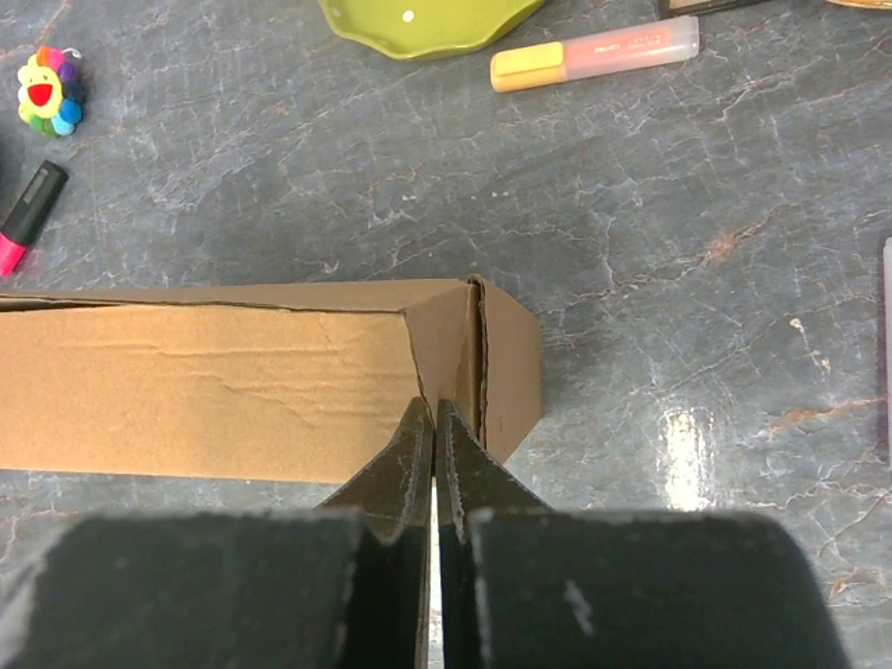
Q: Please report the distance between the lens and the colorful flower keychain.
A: roughly 44.5 centimeters
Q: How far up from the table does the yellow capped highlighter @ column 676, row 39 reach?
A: roughly 1.7 centimeters
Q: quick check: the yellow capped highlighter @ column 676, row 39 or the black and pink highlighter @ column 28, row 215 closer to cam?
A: the yellow capped highlighter
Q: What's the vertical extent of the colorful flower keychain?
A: roughly 1.9 centimeters
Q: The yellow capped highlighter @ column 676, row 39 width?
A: roughly 2.2 centimeters
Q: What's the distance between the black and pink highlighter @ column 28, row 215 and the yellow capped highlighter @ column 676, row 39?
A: roughly 50.8 centimeters
